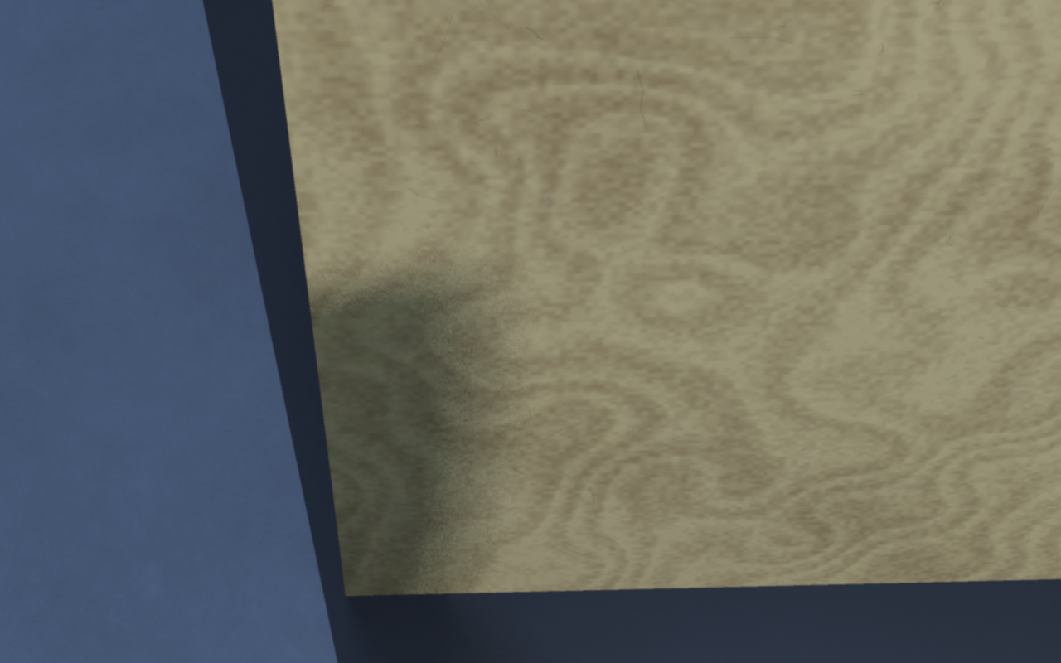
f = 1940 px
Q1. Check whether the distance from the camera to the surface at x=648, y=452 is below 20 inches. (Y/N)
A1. Y.

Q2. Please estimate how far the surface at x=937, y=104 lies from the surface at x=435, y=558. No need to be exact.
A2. 6 inches.

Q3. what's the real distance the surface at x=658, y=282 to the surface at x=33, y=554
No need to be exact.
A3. 6 inches.

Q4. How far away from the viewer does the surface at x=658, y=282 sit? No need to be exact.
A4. 12 inches.

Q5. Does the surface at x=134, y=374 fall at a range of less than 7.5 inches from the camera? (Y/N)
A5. N.

